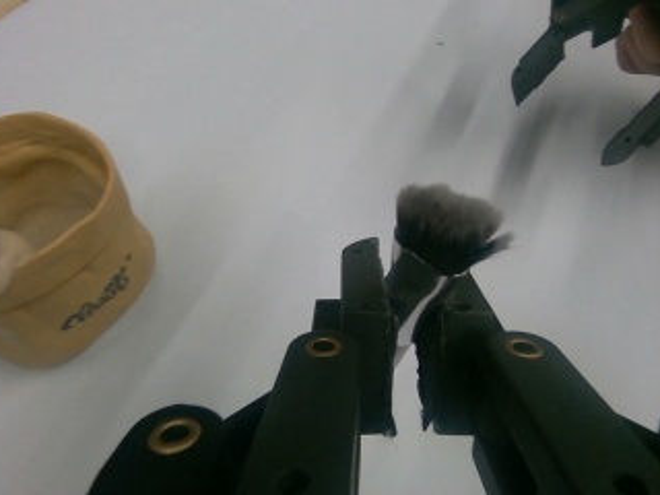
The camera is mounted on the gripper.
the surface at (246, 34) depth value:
331 mm.
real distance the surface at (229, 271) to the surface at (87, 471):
108 mm.
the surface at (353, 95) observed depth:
316 mm.
